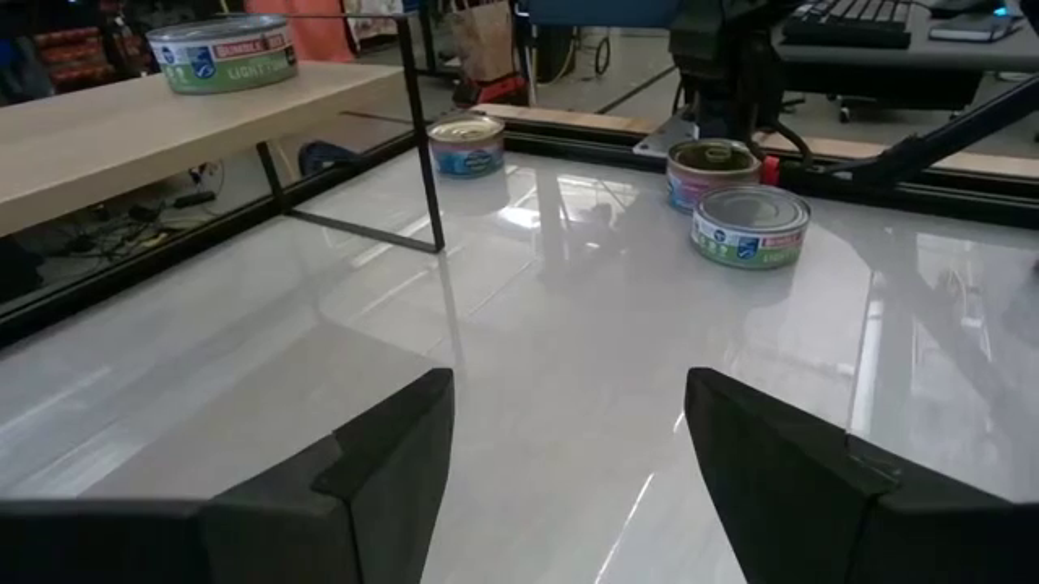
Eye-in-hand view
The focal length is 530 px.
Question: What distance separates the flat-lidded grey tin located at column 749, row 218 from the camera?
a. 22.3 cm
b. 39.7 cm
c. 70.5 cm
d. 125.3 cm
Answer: b

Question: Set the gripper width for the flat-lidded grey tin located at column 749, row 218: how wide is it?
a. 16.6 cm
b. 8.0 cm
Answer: b

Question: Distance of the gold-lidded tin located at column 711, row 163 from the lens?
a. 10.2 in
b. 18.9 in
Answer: b

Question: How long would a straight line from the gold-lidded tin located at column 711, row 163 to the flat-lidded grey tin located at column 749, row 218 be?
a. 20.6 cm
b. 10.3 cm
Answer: b

